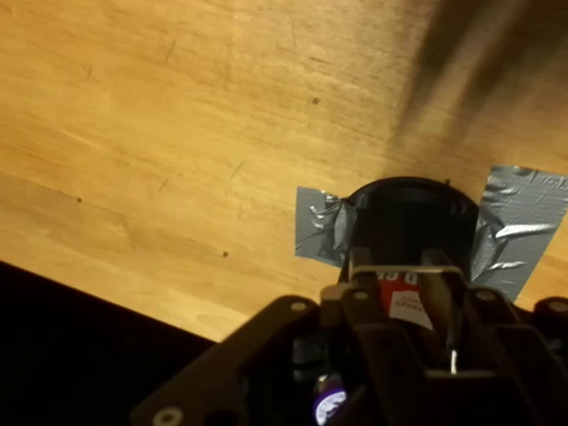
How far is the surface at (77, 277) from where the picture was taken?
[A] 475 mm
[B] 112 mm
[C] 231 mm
[A]
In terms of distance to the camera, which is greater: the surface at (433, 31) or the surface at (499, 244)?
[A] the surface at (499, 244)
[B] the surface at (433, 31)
[A]
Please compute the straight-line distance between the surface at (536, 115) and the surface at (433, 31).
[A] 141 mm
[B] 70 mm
[B]
